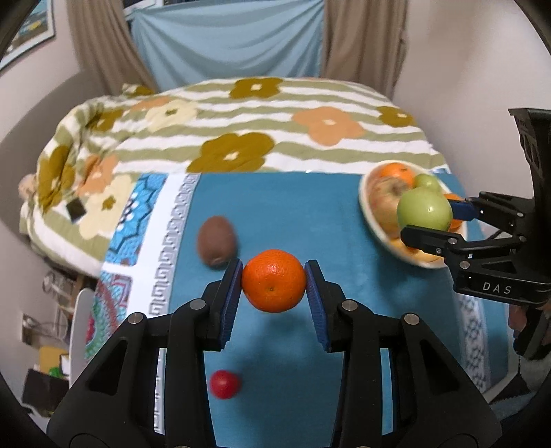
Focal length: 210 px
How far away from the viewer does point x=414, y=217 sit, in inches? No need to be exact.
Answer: 6 inches
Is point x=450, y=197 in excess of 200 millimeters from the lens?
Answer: Yes
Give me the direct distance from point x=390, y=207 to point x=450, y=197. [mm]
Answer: 140 millimeters
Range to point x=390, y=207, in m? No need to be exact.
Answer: 0.23 meters
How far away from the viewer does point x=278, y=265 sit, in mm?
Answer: 108 millimeters
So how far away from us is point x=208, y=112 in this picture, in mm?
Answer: 846 millimeters
